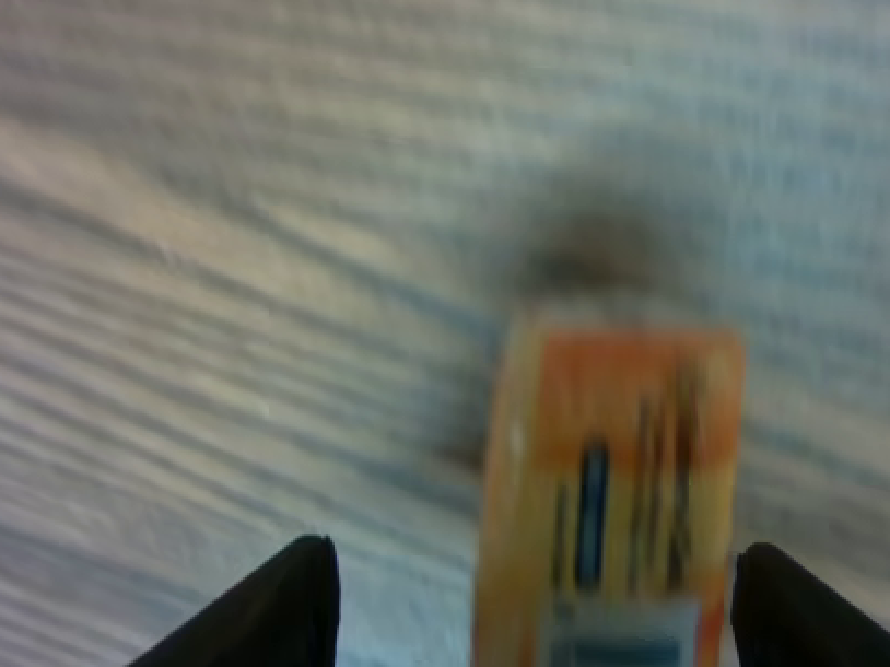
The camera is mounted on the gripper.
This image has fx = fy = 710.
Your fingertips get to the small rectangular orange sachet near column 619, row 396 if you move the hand 0.8 centimetres to the right, 3.5 centimetres up and 1.1 centimetres back.
